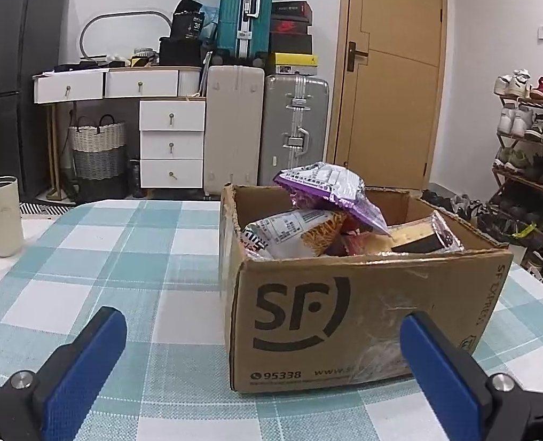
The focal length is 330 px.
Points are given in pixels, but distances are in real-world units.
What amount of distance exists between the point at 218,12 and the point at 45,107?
62.39 inches

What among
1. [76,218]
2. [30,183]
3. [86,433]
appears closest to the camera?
[86,433]

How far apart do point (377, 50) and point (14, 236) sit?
3.39 m

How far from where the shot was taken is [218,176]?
7.287ft

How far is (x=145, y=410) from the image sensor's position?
20.9cm

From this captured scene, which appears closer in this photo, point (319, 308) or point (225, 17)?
point (319, 308)

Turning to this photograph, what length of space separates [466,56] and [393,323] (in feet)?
12.33

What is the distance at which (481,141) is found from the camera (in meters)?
2.70

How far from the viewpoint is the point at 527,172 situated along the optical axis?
6.025 ft

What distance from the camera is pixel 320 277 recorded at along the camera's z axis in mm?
196

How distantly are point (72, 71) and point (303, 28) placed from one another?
168.5cm

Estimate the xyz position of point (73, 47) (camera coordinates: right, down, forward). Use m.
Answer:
(-1.733, -1.526, 2.210)

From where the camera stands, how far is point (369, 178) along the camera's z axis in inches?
135.57

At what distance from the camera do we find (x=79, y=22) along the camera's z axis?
213.5cm

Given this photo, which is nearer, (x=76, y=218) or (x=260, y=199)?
(x=260, y=199)

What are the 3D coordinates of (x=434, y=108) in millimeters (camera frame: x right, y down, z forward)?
(1869, -1264, 3258)

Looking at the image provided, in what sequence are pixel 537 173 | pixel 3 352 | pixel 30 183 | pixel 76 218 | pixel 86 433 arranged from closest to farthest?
pixel 86 433
pixel 3 352
pixel 76 218
pixel 537 173
pixel 30 183

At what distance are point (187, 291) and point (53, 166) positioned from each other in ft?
8.46

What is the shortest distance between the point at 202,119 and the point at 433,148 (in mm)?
2742

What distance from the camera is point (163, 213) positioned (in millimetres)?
609

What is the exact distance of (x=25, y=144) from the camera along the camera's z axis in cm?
194.2

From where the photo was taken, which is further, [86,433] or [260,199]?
[260,199]

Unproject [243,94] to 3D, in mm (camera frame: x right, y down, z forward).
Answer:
(-180, -814, 2005)
